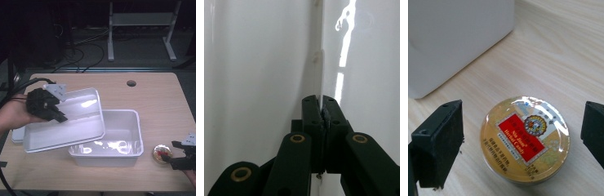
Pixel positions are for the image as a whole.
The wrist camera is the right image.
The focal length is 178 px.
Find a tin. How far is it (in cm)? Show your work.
Pixel: (524, 135)
Edges: (481, 140), (569, 140)
Apparent size = 569 − 481 = 88 px
True size ≈ 6.6 cm
Distance = focal length × true size / apparent size = 178 × 6.6 / 88 = 13.3 cm
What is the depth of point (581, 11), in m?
0.25
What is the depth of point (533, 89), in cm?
18.8
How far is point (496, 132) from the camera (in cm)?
13.9
